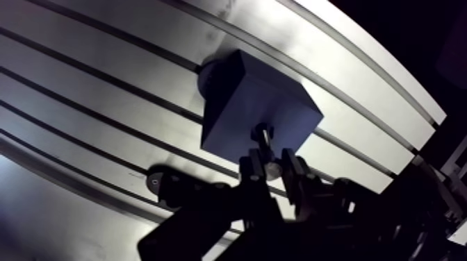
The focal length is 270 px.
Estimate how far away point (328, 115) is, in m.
0.282
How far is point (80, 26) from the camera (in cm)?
22.4
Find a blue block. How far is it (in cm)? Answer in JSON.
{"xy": [254, 95], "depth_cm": 19.5}
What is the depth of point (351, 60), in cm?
24.8
